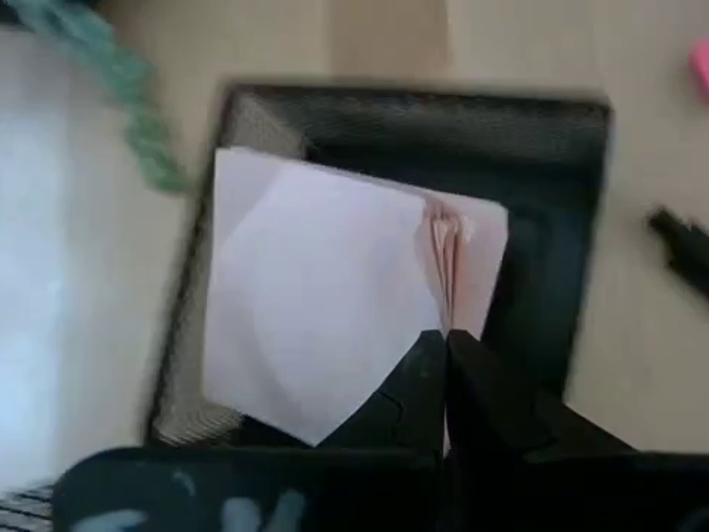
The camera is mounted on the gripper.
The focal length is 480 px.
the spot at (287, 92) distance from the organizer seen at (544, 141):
6.8 cm.
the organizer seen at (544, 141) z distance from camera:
11.6 cm.
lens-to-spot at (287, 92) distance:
13.0 cm.
